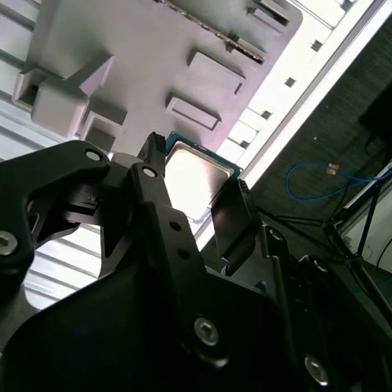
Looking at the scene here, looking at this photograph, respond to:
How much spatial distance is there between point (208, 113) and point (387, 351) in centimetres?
27.5

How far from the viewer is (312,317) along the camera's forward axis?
86 mm

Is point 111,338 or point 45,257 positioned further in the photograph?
point 45,257

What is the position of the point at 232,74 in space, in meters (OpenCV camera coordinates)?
(0.036, -0.117, 0.315)

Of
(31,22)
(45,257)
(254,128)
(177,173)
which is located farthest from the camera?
(45,257)

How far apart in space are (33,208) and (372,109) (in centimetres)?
137.7

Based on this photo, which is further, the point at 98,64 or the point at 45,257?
the point at 45,257

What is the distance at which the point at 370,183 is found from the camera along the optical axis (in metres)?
1.134

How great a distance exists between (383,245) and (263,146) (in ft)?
4.292

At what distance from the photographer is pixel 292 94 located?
1.134 ft

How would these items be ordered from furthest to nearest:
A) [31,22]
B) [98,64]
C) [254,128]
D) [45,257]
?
[45,257], [254,128], [31,22], [98,64]

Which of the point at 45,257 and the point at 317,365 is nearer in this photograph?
the point at 317,365

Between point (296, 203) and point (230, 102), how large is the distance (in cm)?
119.6

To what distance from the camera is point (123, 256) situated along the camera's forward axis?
97mm

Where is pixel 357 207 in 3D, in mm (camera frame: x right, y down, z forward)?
(633, 43, 1318)

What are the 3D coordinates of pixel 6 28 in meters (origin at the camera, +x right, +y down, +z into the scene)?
(-0.181, -0.161, 0.292)

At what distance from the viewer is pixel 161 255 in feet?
0.256

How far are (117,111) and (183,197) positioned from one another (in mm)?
205

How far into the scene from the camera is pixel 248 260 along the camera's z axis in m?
0.120

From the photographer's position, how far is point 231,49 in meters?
0.295

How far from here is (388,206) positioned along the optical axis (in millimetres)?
1322

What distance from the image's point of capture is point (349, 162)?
1355 mm

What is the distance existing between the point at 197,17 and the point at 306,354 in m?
0.298
